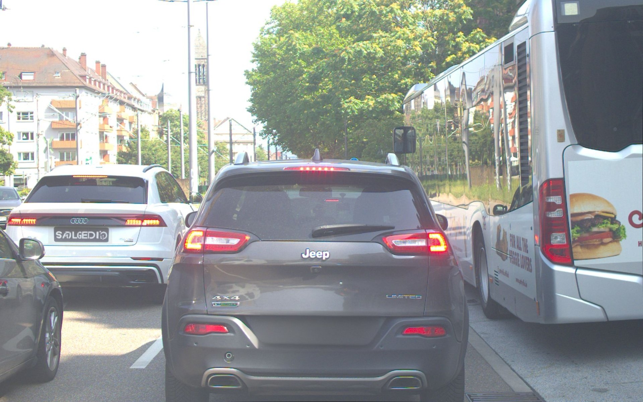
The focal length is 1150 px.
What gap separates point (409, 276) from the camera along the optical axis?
6370 mm

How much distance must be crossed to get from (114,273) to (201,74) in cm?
3297

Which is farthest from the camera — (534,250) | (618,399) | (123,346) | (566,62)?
(123,346)

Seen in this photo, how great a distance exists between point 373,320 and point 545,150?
10.4ft

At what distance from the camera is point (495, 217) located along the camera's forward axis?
11.7 m

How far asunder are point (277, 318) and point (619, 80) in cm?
384

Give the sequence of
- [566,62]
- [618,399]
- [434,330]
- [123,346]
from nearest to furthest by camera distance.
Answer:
[434,330] → [618,399] → [566,62] → [123,346]

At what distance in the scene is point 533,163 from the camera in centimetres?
951

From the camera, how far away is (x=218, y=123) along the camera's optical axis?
54896mm

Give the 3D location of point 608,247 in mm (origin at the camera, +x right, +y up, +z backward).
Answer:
(2205, -381, -8759)

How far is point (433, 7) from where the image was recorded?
6491 centimetres

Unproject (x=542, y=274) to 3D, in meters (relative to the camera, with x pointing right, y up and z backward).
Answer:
(1.82, -0.63, -9.32)

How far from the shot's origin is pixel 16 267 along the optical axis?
297 inches

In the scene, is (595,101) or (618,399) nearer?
(618,399)

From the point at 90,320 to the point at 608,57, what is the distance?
6252 mm

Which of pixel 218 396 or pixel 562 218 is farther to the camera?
pixel 562 218

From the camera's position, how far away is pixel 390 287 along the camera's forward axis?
6.33 metres

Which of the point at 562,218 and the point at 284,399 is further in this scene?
the point at 562,218

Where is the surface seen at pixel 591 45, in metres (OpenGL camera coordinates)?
(2.05, 1.13, -8.64)

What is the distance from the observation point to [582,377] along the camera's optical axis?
877cm

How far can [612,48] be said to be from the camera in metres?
8.70

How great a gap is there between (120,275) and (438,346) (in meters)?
6.98

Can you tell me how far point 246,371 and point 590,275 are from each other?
3.50m
